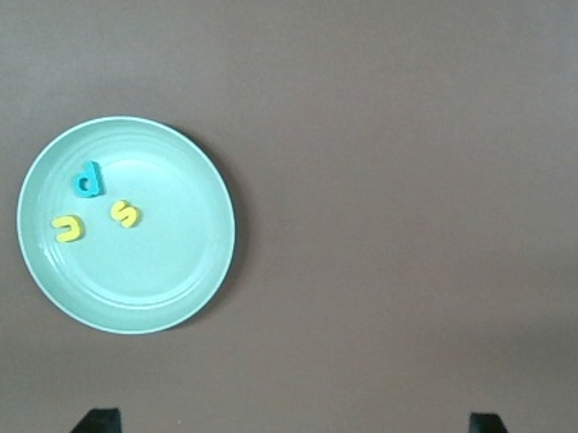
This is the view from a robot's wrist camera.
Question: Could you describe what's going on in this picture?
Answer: A round, pale turquoise plate sits on the left side of a plain grey-brown surface, with three small letter-shaped pieces on it, one blue and two yellow. The rest of the surface is empty, and two dark gripper tips poke in along the bottom edge.

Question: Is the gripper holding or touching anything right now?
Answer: No, the gripper's tips are apart with nothing between them.

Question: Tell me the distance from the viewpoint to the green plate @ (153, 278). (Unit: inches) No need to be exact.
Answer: 22 in

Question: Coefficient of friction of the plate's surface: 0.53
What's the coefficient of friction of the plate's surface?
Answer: The plate's surface has a coefficient of friction of 0.53.

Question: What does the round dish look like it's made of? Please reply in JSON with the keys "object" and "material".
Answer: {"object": "plate", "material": "plastic"}

